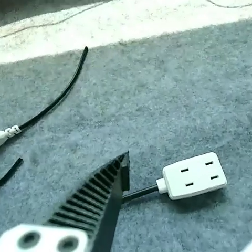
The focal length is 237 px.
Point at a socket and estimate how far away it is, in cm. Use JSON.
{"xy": [194, 176], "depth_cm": 20.1}
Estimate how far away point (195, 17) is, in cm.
29.2
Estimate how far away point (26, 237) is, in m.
0.07
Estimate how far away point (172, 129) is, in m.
0.24
